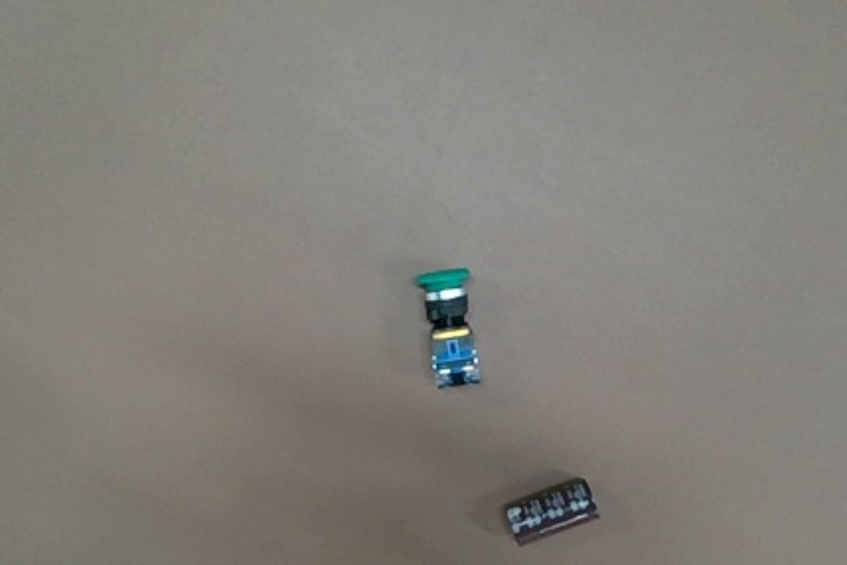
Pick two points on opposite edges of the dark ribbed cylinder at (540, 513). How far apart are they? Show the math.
Real size ≈ 6.3 cm
Opposite edges: (507, 526), (592, 495)
Size in the image = √((592 - 507)² + (526 - 495)²) = 90 px
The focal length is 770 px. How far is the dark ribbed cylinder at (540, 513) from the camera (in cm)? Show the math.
Depth = focal length × real size / size in the image = 770 × 6.3 / 90 = 53.9 cm
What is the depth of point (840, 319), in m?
0.53
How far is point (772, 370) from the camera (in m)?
0.54
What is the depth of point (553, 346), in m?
0.54
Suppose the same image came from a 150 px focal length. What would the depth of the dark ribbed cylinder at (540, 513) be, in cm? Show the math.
Depth = focal length × real size / size in the image = 150 × 6.3 / 90 = 10.5 cm
